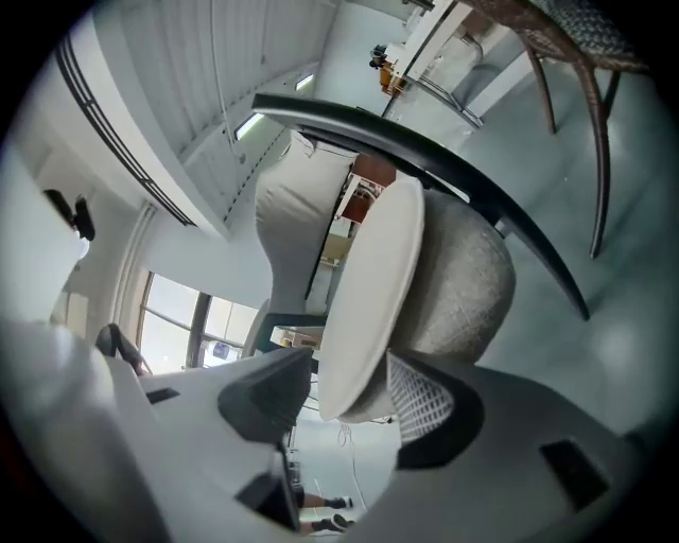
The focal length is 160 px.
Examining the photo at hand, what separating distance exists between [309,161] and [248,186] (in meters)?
4.244

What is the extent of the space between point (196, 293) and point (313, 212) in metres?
3.948

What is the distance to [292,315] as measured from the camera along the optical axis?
460 millimetres

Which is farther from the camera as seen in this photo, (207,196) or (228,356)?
(207,196)

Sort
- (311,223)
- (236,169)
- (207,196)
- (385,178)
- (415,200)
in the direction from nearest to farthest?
(415,200)
(311,223)
(385,178)
(207,196)
(236,169)

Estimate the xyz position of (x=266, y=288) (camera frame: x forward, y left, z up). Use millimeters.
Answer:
(2967, 1518, -374)

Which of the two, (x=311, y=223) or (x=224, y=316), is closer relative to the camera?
(x=311, y=223)

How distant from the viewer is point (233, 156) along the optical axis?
93.97 inches

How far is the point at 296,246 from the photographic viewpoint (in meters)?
0.488

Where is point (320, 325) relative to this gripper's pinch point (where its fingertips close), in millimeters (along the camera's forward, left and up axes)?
(373, 64, -118)

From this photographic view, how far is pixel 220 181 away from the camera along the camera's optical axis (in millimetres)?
2330

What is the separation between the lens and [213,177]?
6.897 feet

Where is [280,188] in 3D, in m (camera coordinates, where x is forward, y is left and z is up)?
(0.398, 0.175, 0.226)

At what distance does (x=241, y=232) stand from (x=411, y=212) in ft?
12.318

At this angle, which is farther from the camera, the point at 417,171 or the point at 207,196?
the point at 207,196

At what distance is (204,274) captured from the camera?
264.1cm

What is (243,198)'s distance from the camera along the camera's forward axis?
3.218 metres

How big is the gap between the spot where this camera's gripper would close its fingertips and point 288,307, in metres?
0.402

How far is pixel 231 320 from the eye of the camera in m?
2.905

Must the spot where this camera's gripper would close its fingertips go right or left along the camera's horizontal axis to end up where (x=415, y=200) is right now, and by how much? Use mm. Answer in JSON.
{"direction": "right", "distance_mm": 68}

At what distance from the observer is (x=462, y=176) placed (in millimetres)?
102

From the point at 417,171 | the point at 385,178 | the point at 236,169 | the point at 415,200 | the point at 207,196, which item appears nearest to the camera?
the point at 415,200

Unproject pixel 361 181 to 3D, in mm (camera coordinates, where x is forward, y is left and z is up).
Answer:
(1256, -147, 749)

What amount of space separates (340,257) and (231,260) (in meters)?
2.296

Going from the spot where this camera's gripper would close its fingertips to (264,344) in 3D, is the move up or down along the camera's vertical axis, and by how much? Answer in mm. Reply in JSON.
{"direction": "down", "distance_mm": 142}

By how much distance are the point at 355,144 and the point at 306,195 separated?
0.233 m

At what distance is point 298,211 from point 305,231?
0.063m
